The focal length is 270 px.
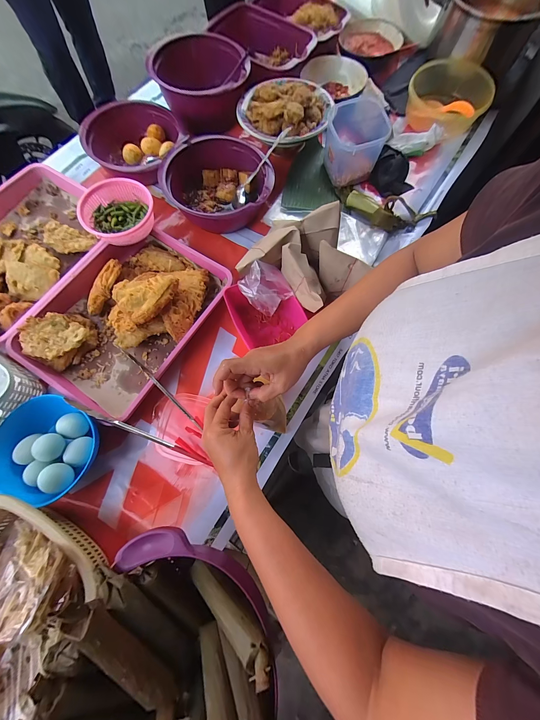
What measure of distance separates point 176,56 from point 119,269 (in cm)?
61.5

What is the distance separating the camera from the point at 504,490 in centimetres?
13.2

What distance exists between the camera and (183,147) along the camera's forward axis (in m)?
0.587

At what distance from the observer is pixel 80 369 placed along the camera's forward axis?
1.656 feet

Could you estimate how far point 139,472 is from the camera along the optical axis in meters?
0.459

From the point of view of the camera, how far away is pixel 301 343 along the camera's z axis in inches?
13.69

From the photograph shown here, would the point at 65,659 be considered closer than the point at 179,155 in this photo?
Yes

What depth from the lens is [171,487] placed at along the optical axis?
0.462 meters

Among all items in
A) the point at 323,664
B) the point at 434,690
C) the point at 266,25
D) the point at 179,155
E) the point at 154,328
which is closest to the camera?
the point at 434,690

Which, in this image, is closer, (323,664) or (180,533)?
(323,664)

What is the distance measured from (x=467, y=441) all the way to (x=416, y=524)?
78 mm

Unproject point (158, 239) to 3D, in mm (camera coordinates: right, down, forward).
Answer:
(-239, -258, 568)

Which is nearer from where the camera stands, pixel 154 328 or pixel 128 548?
pixel 128 548

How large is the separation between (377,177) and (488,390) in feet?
2.229

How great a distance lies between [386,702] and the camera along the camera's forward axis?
184 mm

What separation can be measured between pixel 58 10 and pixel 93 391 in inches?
69.74

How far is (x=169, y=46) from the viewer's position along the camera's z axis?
0.655 meters

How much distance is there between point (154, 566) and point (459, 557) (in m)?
0.342

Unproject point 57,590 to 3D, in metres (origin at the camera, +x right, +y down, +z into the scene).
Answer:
(-0.289, 0.314, 0.362)

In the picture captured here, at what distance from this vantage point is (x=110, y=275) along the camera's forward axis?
512mm

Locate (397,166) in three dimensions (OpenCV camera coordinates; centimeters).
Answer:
(30.0, -45.4, 62.3)

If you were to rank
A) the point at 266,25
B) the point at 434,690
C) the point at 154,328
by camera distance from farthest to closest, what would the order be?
the point at 266,25 → the point at 154,328 → the point at 434,690

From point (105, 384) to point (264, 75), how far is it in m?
0.791
